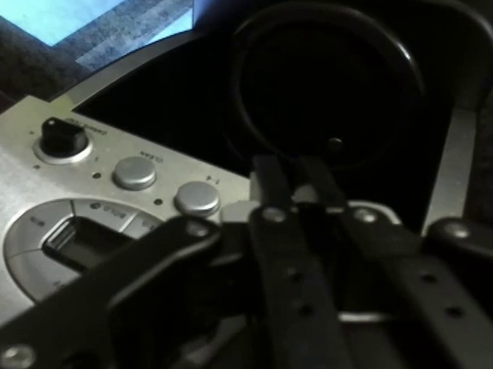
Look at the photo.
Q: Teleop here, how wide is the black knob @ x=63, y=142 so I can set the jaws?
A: 0.7 inches
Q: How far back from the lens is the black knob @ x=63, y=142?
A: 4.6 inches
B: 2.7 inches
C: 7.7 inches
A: C
